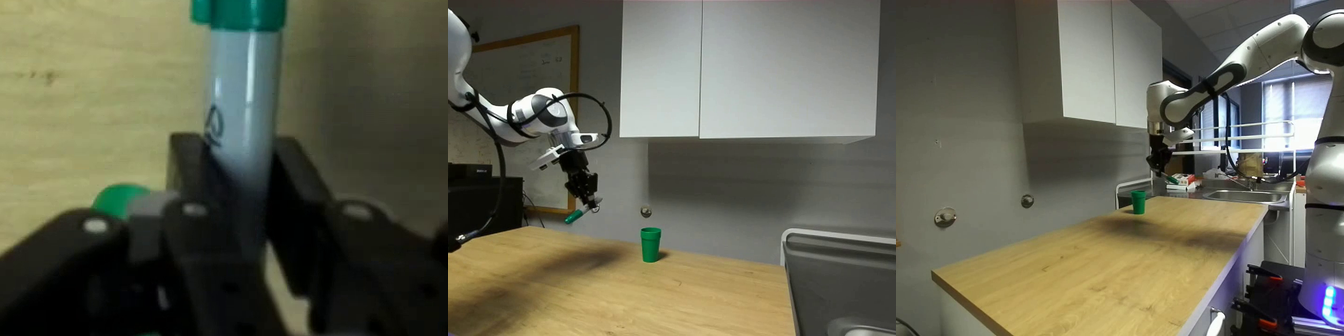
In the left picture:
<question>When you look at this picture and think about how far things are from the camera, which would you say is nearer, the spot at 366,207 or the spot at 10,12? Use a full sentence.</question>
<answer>In this photo, of the spot at 366,207 and the spot at 10,12, the one closer to the camera is the spot at 366,207.</answer>
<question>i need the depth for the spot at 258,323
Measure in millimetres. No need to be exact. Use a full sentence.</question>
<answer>From the look of it, the spot at 258,323 is 94 millimetres from the camera.</answer>
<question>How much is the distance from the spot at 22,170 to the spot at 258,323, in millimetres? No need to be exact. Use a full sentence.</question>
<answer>A straight line from the spot at 22,170 to the spot at 258,323 would be 391 millimetres long.</answer>
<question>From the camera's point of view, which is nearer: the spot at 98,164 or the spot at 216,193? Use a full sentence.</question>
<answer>In this photo, of the spot at 98,164 and the spot at 216,193, the one closer to the camera is the spot at 216,193.</answer>
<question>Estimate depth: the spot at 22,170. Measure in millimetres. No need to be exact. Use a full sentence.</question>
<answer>The spot at 22,170 has a depth from the camera of 459 millimetres.</answer>
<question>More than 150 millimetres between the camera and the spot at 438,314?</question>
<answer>no</answer>
